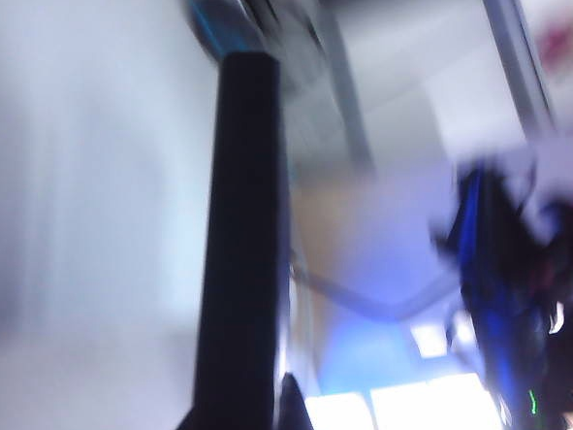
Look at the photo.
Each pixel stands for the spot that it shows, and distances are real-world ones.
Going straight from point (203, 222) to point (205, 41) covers 16.3 cm.
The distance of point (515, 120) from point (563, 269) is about 48.9 cm.
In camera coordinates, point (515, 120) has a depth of 72.3 cm.
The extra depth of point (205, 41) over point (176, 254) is 11.4 cm.
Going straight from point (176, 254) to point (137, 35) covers 12.8 cm.
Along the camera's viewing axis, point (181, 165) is 27.2 cm out.
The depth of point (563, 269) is 31.2 cm.
